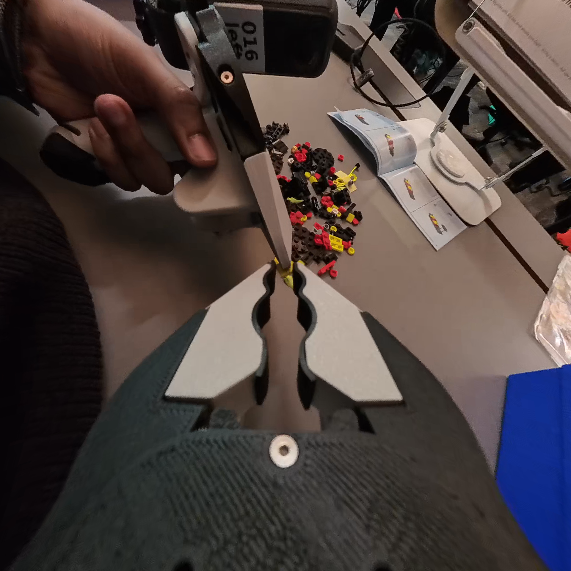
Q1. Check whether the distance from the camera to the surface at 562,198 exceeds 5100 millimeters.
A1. No

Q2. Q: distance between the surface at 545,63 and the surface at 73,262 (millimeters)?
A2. 490 millimeters

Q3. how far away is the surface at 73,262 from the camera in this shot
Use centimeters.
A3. 15.8 centimeters

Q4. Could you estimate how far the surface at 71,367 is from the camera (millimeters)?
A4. 133 millimeters

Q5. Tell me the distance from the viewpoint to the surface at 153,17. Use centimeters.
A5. 14.9 centimeters

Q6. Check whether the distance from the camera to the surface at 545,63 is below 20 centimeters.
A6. No

